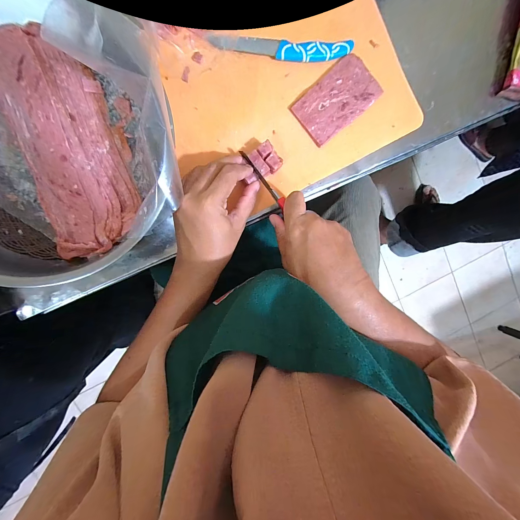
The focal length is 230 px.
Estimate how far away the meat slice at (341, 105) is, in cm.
29.4
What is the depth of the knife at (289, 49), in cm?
28.1
